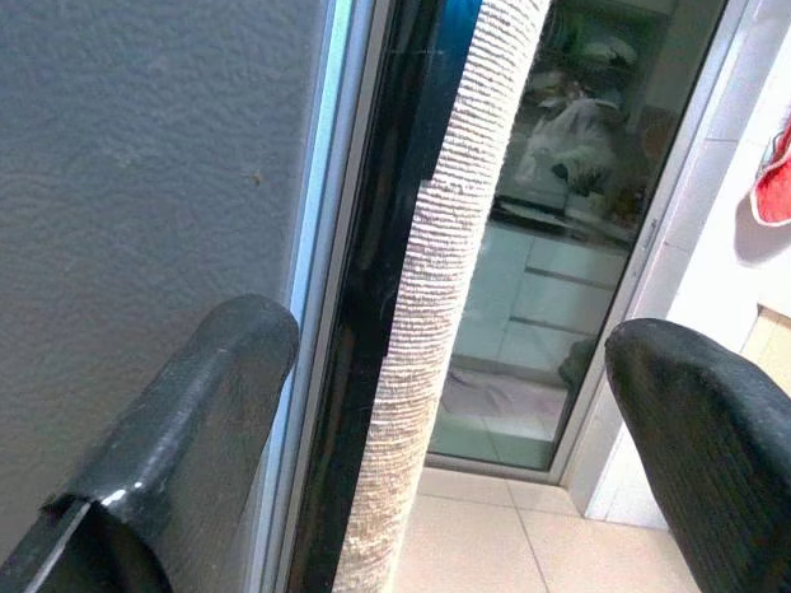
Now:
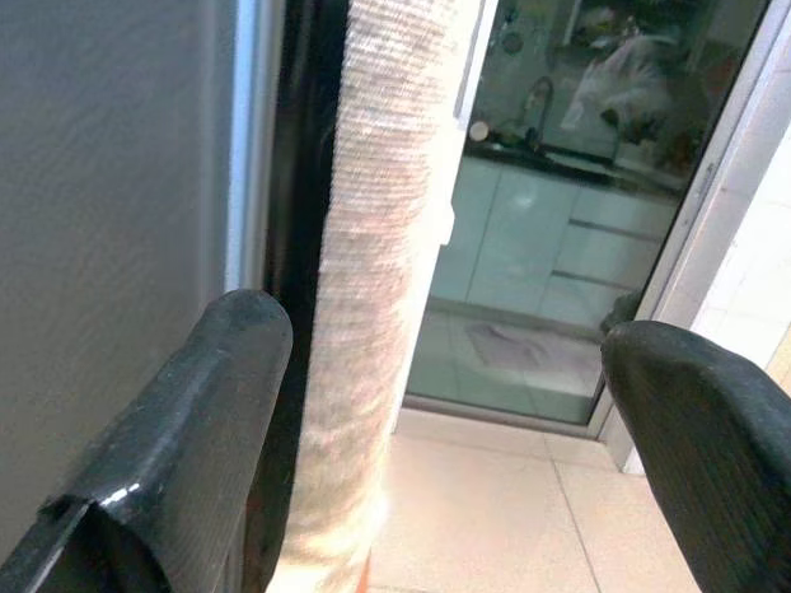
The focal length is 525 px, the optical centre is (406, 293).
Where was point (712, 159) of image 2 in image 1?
[655, 216]
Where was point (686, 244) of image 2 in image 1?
[635, 294]
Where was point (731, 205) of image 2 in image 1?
[675, 258]
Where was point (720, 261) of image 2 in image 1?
[667, 310]
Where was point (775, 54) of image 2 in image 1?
[704, 123]
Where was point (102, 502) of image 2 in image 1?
on the gripper
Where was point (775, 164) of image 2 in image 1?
[711, 222]
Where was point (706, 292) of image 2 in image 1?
hidden
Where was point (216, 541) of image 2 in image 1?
on the gripper
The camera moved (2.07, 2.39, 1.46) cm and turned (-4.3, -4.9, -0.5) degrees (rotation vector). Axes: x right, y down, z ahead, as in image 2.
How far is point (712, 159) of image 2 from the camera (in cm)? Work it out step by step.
In image 1: (655, 216)
Lens distortion: small
Without the rotation = (655, 216) rotated by (4.3, 4.9, 0.5) degrees = (717, 173)
Disparity in y = 173 - 159 = 14 px
Pixels from centre = 173 - 293 = -120 px
Depth = (focal length * move down - pixels from centre * move ahead) / disparity = (525 * 2.39 - (-120) * 1.46) / 14 = (1254.75 - (-175.2)) / 14 = 1429.95 / 14 = 102.1 cm
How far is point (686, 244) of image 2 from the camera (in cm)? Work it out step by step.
In image 1: (635, 294)
Lens distortion: small
Without the rotation = (635, 294) rotated by (4.3, 4.9, 0.5) degrees = (692, 256)
Disparity in y = 256 - 244 = 12 px
Pixels from centre = 256 - 293 = -37 px
Depth = (focal length * move down - pixels from centre * move ahead) / disparity = (525 * 2.39 - (-37) * 1.46) / 12 = (1254.75 - (-54.02)) / 12 = 1308.77 / 12 = 109.1 cm
